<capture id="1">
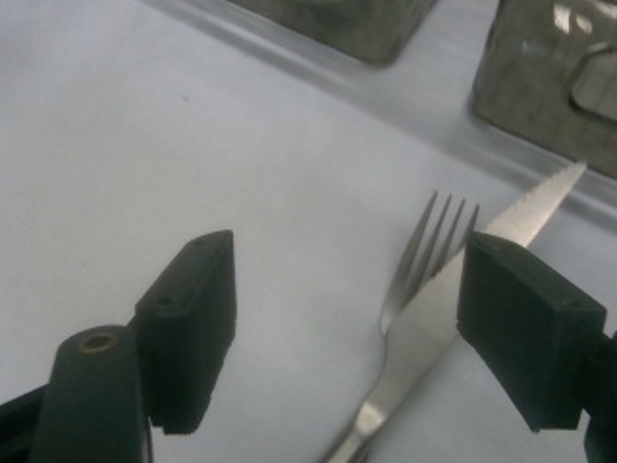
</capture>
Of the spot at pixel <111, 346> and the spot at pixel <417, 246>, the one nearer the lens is the spot at pixel <111, 346>.
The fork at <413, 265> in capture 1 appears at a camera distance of 17.6cm.
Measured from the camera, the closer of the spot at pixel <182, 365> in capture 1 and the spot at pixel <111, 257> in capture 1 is the spot at pixel <182, 365> in capture 1.
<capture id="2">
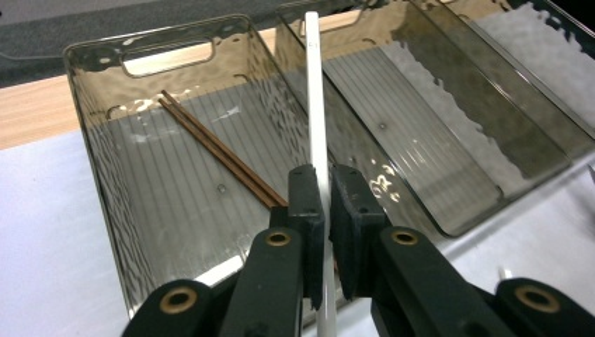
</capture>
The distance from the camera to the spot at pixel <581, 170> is 35.2cm.
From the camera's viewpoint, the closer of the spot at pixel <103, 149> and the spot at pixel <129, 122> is the spot at pixel <103, 149>.
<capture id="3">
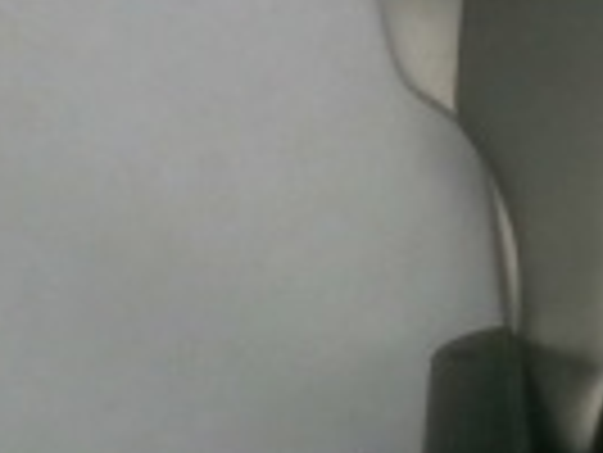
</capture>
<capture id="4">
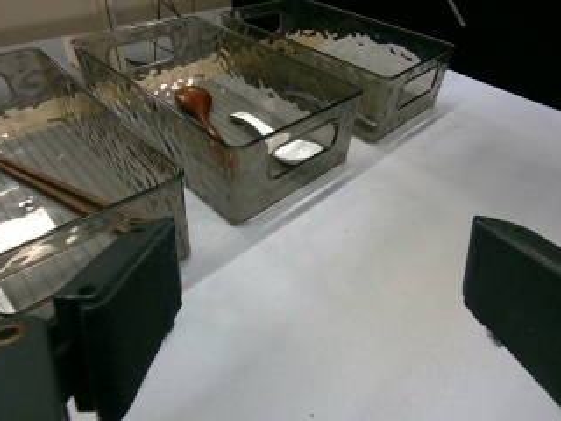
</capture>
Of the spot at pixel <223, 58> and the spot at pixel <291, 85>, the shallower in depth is the spot at pixel <291, 85>.
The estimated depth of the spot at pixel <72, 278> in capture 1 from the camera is 19.6cm.
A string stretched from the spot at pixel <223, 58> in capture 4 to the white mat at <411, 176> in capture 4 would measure 26.9cm.
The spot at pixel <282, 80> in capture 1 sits 21.4cm from the camera.
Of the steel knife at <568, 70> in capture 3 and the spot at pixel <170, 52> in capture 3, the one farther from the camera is the spot at pixel <170, 52> in capture 3.
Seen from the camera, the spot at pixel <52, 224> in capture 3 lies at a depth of 12.9cm.
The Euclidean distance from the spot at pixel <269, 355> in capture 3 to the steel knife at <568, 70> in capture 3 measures 5.2cm.
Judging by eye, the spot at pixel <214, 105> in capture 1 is 21.5cm from the camera.
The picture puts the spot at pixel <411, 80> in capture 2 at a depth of 37.4cm.
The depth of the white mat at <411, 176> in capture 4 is 37.8cm.
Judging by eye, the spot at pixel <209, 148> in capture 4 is 27.9cm from the camera.
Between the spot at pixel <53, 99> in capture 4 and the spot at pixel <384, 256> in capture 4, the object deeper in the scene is the spot at pixel <53, 99> in capture 4.
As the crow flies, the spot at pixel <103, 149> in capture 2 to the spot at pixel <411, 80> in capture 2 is 33.7cm.
